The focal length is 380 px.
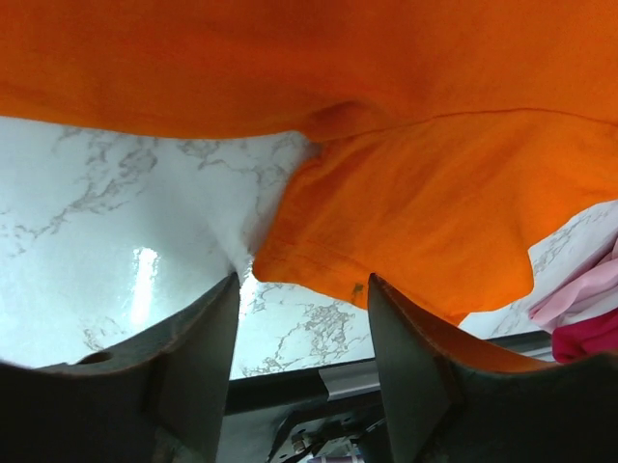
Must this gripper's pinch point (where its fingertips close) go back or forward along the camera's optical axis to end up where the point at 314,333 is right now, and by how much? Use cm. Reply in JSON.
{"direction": "forward", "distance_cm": 5.3}

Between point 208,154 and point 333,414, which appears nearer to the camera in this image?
point 208,154

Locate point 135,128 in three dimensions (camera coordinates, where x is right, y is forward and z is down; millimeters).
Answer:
(-44, 96, -27)

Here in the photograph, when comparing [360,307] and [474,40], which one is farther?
[360,307]

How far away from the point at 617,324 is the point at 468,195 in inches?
8.19

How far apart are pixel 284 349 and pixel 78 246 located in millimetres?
120

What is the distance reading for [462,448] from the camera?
0.213ft

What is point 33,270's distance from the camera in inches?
4.50

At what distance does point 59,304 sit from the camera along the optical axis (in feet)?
0.415

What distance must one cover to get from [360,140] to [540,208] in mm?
132

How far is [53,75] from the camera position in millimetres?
82

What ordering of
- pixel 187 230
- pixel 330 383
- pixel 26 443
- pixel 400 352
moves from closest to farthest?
pixel 26 443 → pixel 400 352 → pixel 187 230 → pixel 330 383

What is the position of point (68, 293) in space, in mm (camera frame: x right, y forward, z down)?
(-80, 125, 21)

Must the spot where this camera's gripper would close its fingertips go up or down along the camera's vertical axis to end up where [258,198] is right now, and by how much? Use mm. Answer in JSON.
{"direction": "up", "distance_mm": 32}

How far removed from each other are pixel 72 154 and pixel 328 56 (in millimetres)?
72

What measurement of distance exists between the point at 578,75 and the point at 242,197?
13.2 cm

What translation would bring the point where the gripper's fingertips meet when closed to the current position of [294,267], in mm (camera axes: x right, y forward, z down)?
(-3, 5, -6)

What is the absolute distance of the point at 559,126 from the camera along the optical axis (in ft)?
0.514

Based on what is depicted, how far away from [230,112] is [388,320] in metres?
0.074

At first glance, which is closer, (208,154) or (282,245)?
(208,154)

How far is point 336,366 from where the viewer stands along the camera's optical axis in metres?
0.268

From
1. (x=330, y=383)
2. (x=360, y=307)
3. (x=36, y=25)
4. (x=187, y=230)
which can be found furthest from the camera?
(x=330, y=383)

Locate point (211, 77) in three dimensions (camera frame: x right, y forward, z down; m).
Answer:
(-0.024, 0.094, -0.039)

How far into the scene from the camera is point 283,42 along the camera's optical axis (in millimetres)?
95

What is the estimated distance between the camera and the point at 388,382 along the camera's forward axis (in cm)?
11.2

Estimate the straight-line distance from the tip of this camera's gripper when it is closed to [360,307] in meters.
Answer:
0.058

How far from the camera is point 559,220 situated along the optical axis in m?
0.214
